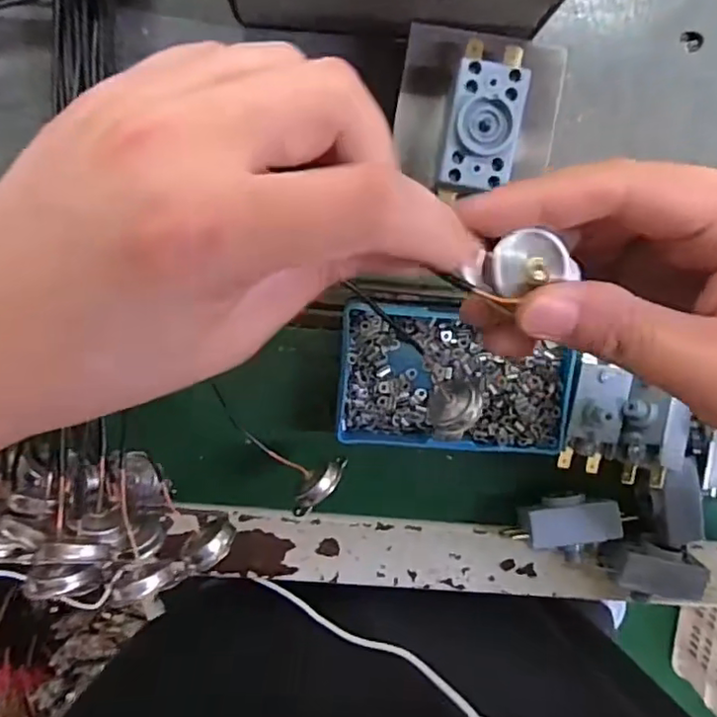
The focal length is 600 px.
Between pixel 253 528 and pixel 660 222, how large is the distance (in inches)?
9.87

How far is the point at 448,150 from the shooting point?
0.233 m

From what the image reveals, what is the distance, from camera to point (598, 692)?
314mm

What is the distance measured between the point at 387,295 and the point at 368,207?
0.148 metres

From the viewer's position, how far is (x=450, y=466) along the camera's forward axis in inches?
13.12

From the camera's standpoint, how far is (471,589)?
1.107 ft

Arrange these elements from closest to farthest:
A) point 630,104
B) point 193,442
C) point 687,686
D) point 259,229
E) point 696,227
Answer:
1. point 259,229
2. point 696,227
3. point 630,104
4. point 193,442
5. point 687,686

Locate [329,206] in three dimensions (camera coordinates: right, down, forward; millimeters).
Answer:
(-6, -31, 124)

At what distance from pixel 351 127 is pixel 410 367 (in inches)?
7.22

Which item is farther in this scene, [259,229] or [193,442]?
[193,442]

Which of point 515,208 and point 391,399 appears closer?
point 515,208

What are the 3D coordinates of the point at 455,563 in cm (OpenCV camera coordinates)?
(5.4, 11.4, 33.6)

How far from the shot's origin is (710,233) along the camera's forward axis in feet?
0.509

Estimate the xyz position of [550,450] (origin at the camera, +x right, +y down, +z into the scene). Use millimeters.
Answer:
(98, 47, 309)

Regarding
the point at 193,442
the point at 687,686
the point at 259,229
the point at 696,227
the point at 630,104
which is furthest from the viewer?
the point at 687,686

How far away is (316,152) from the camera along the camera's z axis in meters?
0.146

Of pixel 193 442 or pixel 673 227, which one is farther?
pixel 193 442

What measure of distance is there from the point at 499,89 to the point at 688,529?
24.1 cm

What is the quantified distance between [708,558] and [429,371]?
0.635 feet

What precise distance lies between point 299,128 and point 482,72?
12.3 cm

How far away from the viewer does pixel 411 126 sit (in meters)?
0.247

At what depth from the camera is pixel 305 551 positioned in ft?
1.085

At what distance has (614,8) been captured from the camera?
0.270 metres
